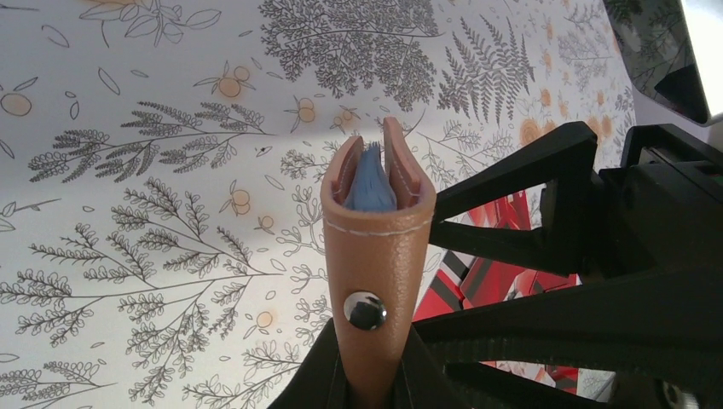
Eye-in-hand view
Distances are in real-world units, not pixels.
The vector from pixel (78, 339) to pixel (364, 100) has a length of 20.4 cm.
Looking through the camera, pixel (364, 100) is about 25.4 cm away.
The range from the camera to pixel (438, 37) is 30.0 cm.
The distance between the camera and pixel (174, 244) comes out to 18.3 cm.
